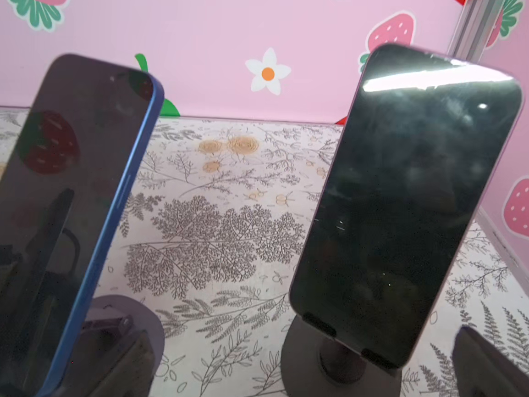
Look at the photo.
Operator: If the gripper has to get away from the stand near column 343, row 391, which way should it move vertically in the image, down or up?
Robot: Up.
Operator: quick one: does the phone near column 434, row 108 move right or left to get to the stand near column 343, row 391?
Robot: Left.
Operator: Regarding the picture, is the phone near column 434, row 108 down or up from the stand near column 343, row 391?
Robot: Up.
